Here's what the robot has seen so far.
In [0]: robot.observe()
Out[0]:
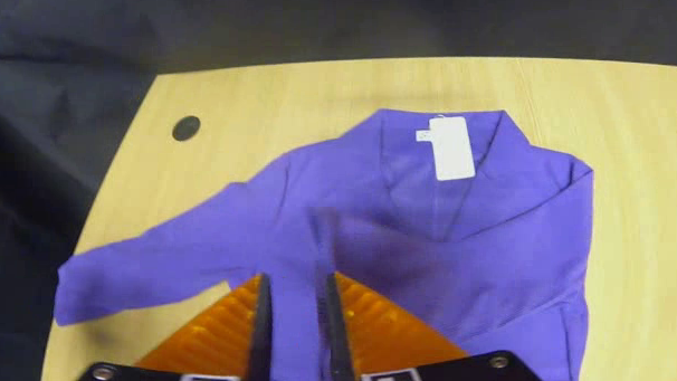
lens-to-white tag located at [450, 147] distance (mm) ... 435
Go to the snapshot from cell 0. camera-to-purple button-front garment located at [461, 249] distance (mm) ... 366
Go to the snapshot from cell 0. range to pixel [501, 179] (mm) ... 405
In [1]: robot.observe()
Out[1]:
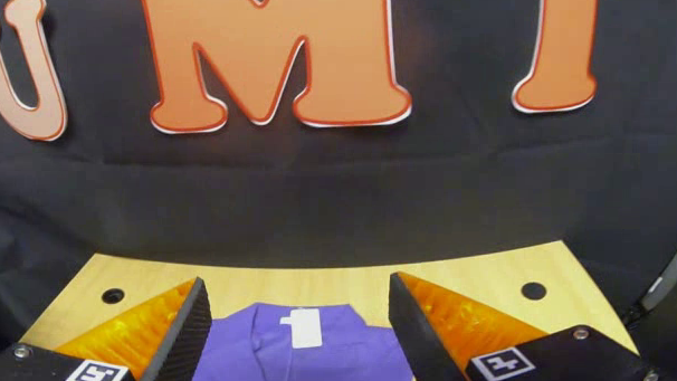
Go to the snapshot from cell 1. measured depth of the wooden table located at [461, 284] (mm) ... 662
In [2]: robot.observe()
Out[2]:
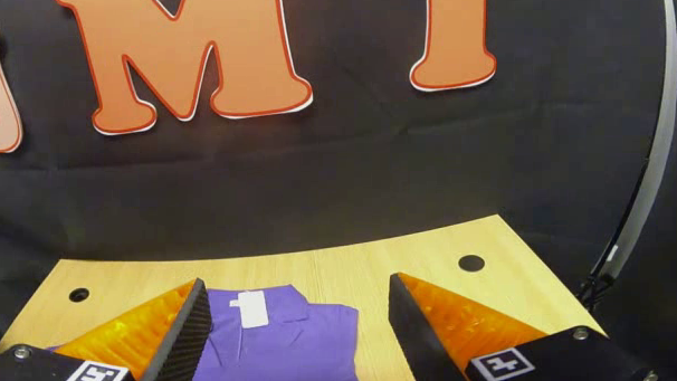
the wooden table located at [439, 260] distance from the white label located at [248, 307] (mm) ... 384
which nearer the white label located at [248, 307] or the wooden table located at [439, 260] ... white label
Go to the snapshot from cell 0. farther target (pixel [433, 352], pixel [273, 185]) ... pixel [273, 185]
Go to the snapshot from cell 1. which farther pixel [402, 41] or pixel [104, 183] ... pixel [104, 183]
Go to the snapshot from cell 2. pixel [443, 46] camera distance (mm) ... 477
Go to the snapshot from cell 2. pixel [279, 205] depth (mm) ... 653
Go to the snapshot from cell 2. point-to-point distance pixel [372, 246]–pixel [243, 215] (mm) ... 294
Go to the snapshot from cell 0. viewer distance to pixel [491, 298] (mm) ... 332
